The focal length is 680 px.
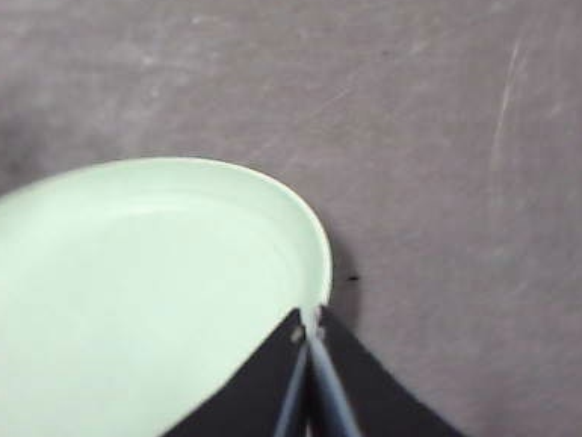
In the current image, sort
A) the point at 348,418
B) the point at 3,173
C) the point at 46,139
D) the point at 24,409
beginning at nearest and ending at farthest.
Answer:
the point at 348,418 → the point at 24,409 → the point at 3,173 → the point at 46,139

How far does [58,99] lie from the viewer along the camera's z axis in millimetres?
512

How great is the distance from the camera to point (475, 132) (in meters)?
0.396

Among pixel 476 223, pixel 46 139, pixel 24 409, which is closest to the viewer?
pixel 24 409

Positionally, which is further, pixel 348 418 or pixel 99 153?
pixel 99 153

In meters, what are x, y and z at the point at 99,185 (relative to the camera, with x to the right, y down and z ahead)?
(-0.103, -0.018, 0.368)

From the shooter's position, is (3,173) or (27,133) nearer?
(3,173)

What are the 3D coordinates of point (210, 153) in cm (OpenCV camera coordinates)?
(-4.9, -4.0, 42.0)

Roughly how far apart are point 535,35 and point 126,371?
0.377 metres

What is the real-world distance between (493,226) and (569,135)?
0.307 ft

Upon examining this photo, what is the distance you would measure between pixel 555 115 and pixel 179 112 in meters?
0.244

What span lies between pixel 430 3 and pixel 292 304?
36.9 cm

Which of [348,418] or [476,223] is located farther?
[476,223]

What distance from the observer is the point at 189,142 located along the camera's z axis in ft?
1.422

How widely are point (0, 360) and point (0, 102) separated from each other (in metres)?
0.285

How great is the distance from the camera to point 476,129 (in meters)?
0.399

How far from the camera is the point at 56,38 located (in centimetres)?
61.6

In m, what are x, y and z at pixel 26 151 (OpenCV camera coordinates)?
(-0.173, -0.044, 0.452)

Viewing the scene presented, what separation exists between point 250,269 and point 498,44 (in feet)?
0.924

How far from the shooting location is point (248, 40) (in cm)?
55.4

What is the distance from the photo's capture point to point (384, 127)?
0.415 m

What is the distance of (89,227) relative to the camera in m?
0.360

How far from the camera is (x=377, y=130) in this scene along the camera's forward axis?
0.413 metres
